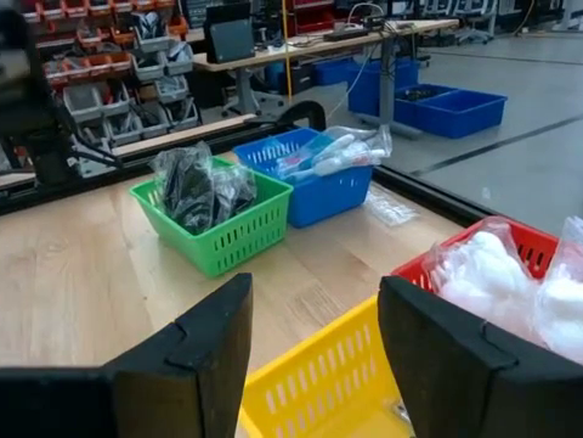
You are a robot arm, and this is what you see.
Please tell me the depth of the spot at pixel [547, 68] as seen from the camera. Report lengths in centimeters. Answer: 422.9 cm
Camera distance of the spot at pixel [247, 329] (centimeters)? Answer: 9.3 cm
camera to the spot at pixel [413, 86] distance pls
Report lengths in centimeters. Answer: 339.7 cm
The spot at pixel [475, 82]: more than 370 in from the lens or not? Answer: no
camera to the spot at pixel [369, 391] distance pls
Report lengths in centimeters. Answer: 24.1 cm
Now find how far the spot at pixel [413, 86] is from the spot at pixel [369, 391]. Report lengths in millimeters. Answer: 3531 mm
